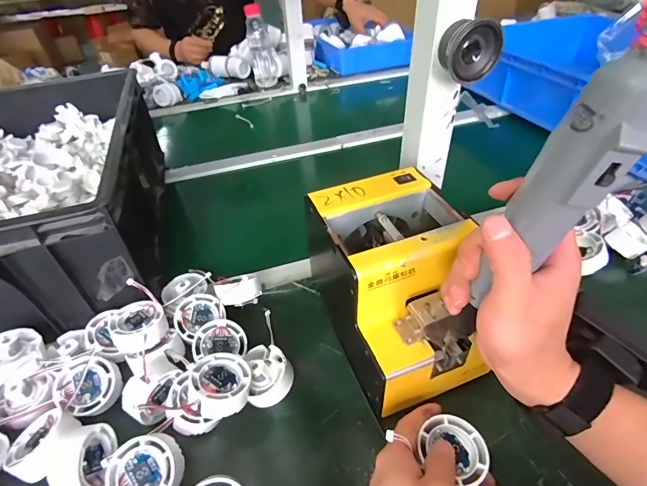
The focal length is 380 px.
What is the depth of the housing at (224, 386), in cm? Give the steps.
Edges: (219, 352), (219, 419)
True span ≈ 6.1 cm
Span in pixels = 419 − 352 = 67 px
Distance = focal length × true span / span in pixels = 380 × 6.1 / 67 = 34.6 cm
